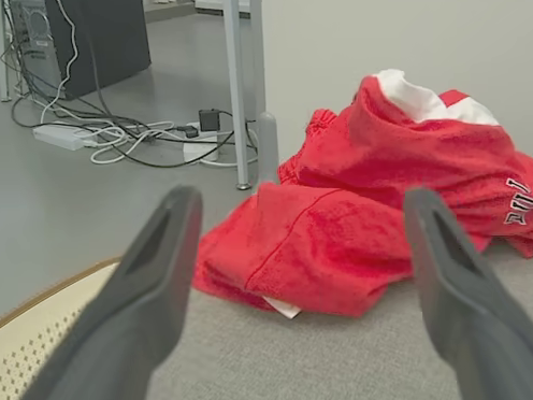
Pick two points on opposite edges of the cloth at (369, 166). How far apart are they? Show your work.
Physical size ≈ 11.3 cm
Opposite edges: (350, 105), (406, 277)
Apparent size = √((406 - 350)² + (277 - 105)²) = 181 px
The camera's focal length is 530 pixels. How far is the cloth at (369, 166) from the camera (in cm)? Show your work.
Depth = focal length · physical size / apparent size = 530 · 11.3 / 181 = 33.1 cm
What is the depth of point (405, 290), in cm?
34.6
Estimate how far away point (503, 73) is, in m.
0.79
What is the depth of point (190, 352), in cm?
31.8
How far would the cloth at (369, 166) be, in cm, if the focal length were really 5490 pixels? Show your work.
Depth = focal length · physical size / apparent size = 5490 · 11.3 / 181 = 342.7 cm
